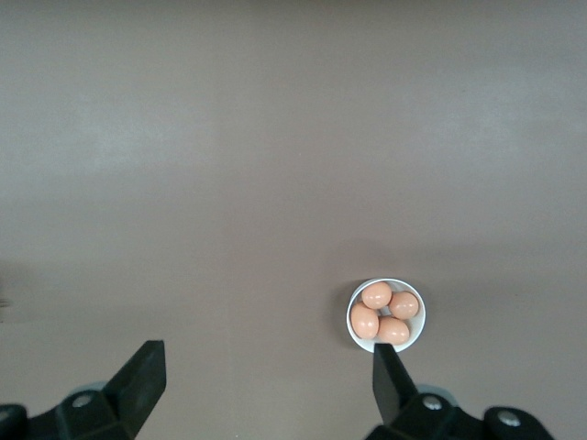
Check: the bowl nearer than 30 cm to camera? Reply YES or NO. NO
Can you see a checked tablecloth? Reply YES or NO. NO
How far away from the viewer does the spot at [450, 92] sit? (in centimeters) 53.4 cm from the camera.
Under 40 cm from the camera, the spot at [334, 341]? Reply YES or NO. NO
